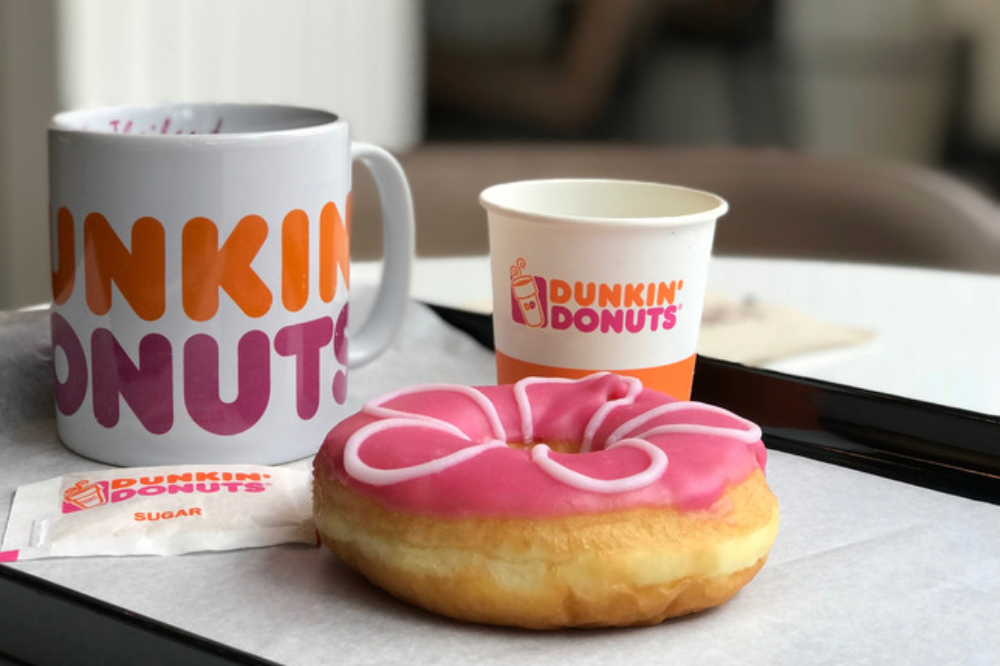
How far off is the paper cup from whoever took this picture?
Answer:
515 mm.
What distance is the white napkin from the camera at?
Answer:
701 mm.
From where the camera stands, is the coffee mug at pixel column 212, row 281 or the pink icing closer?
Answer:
The pink icing.
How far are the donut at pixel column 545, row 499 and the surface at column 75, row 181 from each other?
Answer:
157 mm.
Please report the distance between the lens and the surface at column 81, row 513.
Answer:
476 mm.
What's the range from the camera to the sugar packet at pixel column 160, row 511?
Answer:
476 mm.
